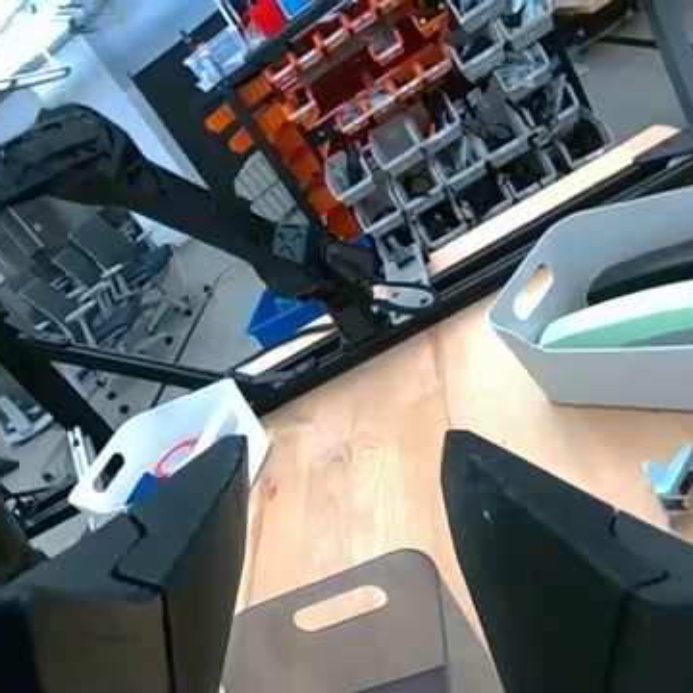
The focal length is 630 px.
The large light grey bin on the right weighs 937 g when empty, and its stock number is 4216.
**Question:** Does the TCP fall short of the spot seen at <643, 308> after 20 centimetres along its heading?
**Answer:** yes

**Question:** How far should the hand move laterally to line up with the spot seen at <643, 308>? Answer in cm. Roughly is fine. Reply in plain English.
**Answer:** 22 centimetres right, roughly.

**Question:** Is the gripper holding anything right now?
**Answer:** No, the gripper's jaws are open and nothing is between them.

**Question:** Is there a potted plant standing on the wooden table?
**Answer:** No, there isn't.

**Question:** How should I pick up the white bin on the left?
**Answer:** Hold it by its handle cutout and keep it level.

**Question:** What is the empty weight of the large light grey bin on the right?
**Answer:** The large light grey bin weighs 937 g when empty.

